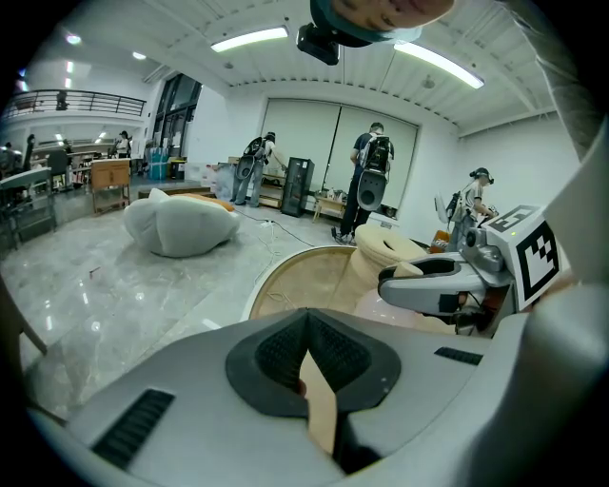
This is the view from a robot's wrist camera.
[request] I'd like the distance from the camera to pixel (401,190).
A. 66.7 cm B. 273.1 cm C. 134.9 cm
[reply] B.
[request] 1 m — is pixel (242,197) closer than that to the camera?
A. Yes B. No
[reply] B.
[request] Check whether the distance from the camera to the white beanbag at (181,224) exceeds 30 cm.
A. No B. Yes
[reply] B.
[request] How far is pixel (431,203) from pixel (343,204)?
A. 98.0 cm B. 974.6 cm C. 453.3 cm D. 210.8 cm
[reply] D.
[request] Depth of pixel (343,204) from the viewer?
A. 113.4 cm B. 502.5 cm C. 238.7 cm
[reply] C.
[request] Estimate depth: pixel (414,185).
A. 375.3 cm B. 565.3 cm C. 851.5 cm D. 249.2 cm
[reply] D.
